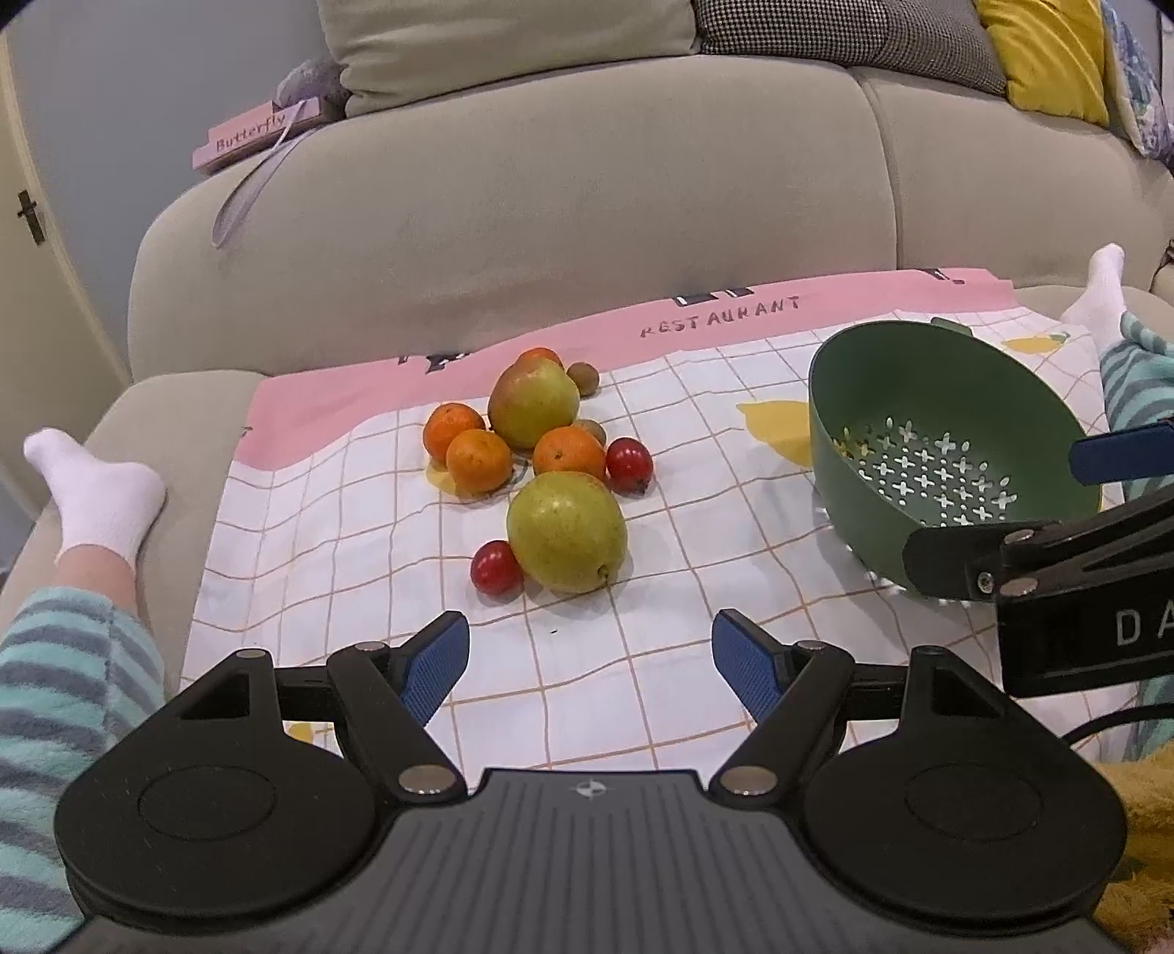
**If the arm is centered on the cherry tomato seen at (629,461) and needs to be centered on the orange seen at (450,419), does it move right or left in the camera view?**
Left.

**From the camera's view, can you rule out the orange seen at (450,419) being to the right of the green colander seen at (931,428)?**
Yes.

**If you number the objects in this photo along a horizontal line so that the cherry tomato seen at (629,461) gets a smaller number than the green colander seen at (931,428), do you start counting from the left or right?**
Left.

